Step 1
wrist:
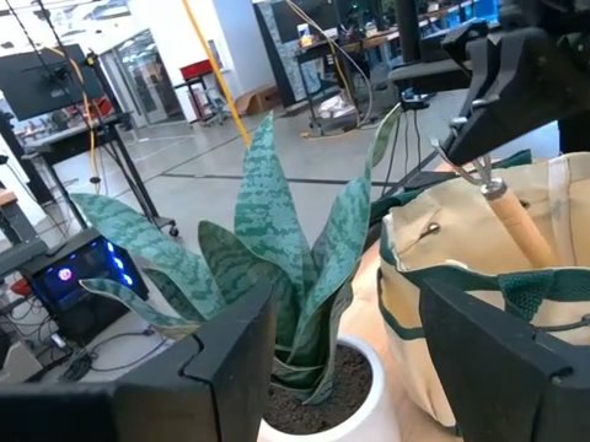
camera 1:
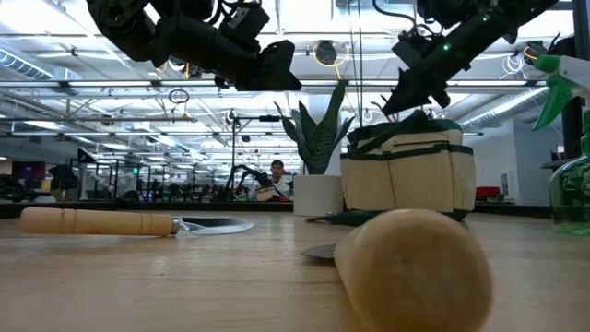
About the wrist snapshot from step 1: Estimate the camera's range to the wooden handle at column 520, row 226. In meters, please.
0.269 m
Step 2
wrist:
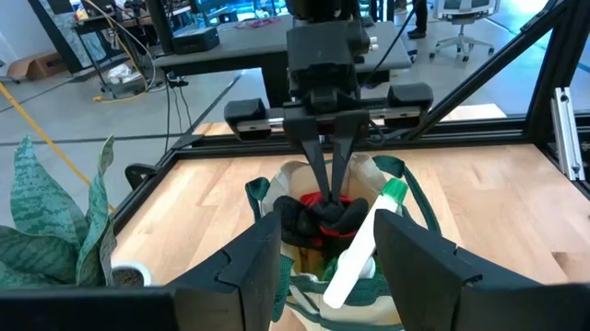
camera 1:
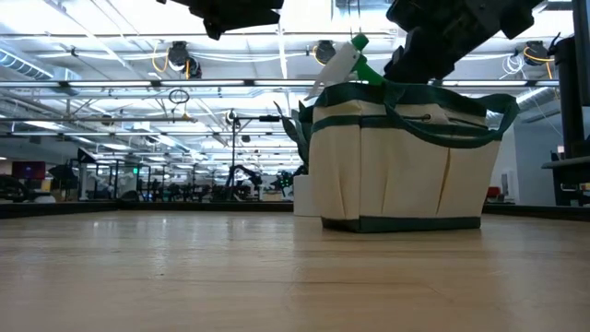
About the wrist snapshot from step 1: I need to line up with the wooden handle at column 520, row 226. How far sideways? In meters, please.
0.134 m to the right
